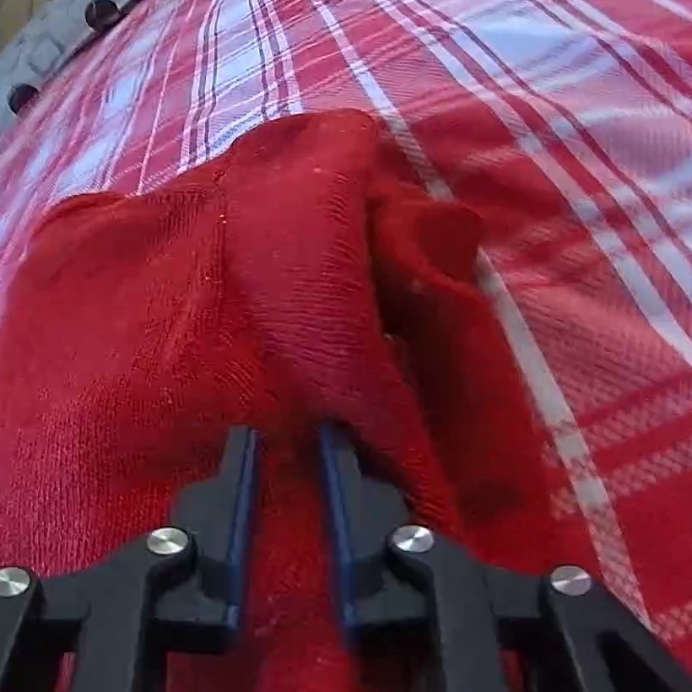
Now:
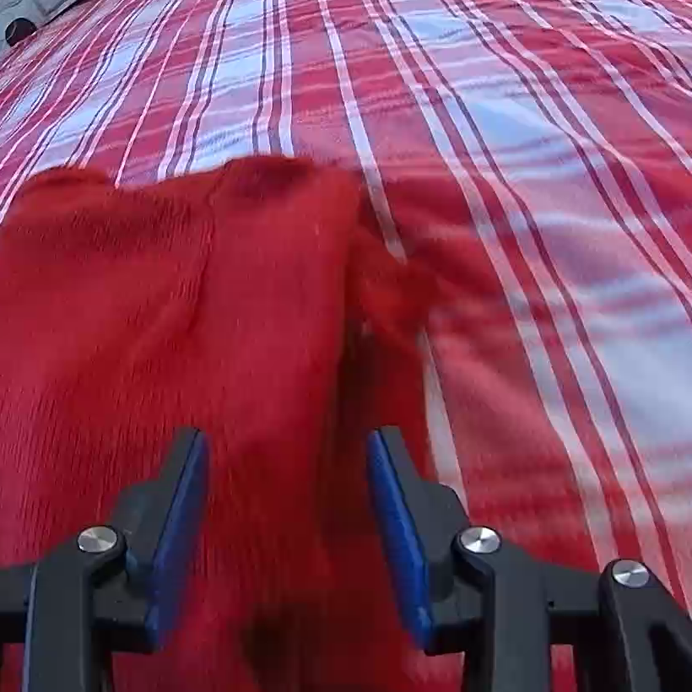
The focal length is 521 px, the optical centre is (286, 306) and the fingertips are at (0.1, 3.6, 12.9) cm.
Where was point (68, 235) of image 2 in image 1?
[86, 254]
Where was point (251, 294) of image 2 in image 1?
[276, 260]
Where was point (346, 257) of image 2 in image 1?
[366, 199]
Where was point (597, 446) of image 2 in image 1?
out of view
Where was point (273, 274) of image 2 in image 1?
[294, 233]
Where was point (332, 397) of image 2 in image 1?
[387, 354]
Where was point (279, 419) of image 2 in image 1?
[335, 388]
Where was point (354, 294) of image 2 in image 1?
[383, 242]
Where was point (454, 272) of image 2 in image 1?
[508, 196]
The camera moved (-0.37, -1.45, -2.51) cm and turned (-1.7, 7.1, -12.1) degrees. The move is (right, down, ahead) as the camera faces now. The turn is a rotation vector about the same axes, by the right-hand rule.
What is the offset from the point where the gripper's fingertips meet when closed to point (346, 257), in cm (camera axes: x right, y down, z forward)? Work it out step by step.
In image 1: (366, 199)
Lens distortion: small
Corrected for the turn = (366, 199) rotated by (1.7, -7.1, 12.1) degrees = (324, 197)
Parallax in y = 197 - 257 = -60 px
Pixels from centre = 197 - 306 = -109 px
Depth = (focal length * move down - pixels from centre * move ahead) / parallax = (521 * (-1.45) - (-109) * (-2.51)) / (-60) = (-755.45 - 273.59) / (-60) = -1029.04 / (-60) = 17.2 cm
Right of the camera = (x - centre x) * depth / focal length = (346 - 286) * 17.2 / 521 = 2.0 cm
Down from the camera = (y - centre y) * depth / focal length = (257 - 306) * 17.2 / 521 = -1.6 cm
Offset = (right, down, depth) - fingertips = (2.0, -1.6, 17.2) - (0.1, 3.6, 12.9) = (1.9, -5.2, 4.3) cm
Between the fingers? no
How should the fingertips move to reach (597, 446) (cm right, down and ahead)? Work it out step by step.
In image 1: out of view, so can't triangulate
Depth ≈ 13.6 cm
Right of the camera ≈ 9.7 cm
Down from the camera ≈ 4.3 cm
Offset = (right, down, depth) - fingertips = (9.7, 4.3, 13.6) - (0.1, 3.6, 12.9) = (9.6, 0.7, 0.7) cm
Between the fingers? no
